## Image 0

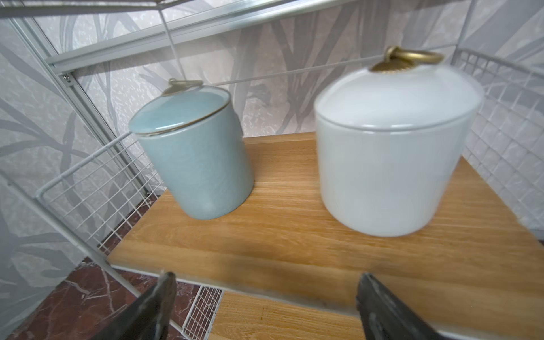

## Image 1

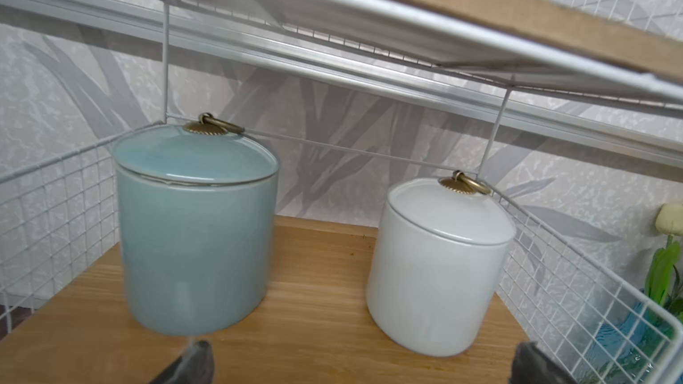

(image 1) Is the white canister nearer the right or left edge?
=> right
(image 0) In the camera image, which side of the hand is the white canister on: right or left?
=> right
